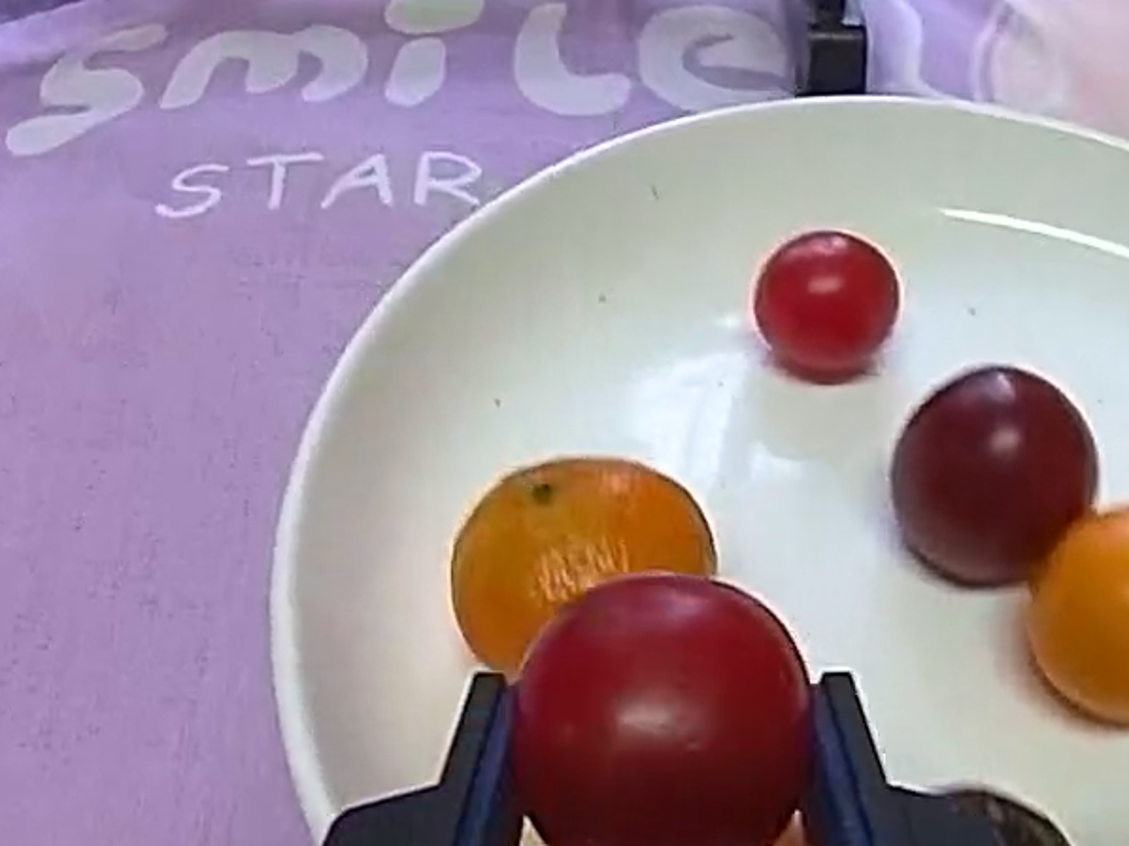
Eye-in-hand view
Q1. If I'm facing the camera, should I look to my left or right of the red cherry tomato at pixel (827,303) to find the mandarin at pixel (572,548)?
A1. right

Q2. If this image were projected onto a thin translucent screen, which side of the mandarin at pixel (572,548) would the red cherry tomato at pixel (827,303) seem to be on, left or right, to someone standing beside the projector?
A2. right

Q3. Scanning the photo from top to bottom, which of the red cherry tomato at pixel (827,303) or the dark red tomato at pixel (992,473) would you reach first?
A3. the red cherry tomato

